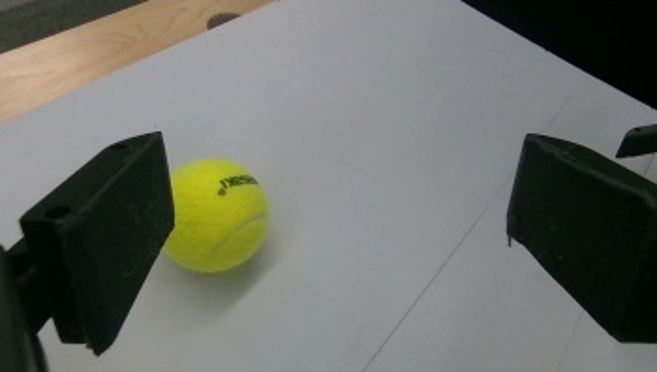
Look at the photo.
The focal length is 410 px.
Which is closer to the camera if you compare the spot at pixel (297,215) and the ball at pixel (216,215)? ball at pixel (216,215)
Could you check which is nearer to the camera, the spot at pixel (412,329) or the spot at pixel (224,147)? spot at pixel (412,329)
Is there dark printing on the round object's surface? Yes, there is.
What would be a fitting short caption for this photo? Tennis ball between gripper jaws
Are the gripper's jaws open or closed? The gripper is open, with a wide gap between its jaws.
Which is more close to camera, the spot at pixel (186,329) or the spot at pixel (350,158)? spot at pixel (186,329)
